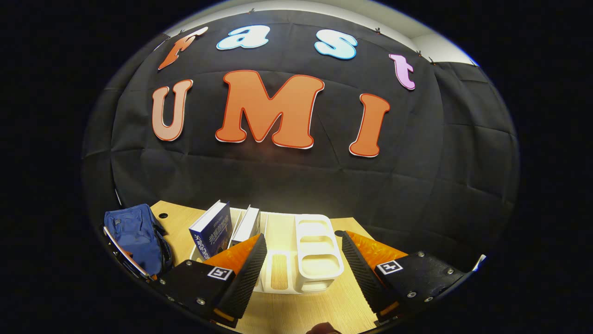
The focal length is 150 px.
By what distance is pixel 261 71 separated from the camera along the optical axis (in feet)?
1.35

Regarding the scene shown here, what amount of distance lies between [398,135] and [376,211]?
0.45 meters

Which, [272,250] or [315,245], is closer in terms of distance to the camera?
[315,245]

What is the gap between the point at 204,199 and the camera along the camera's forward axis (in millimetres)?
590

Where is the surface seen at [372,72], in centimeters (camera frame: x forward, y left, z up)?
(45.5, -32.7, 48.6)

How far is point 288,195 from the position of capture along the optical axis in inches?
24.29

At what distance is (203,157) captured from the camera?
0.50 meters

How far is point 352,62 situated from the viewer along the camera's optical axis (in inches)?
17.14

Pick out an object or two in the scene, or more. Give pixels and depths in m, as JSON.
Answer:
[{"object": "bookshelf", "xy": [319, 260], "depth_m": 0.275}]

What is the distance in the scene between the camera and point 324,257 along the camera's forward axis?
28.2 cm

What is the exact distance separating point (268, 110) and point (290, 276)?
59.3cm

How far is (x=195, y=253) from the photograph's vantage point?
20.4cm

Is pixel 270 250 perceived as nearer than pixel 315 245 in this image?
No

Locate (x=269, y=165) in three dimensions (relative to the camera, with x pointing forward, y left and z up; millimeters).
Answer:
(548, 104, 22)

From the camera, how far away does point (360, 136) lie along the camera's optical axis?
530 millimetres

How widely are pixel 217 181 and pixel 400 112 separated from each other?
0.88 meters

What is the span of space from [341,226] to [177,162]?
817mm
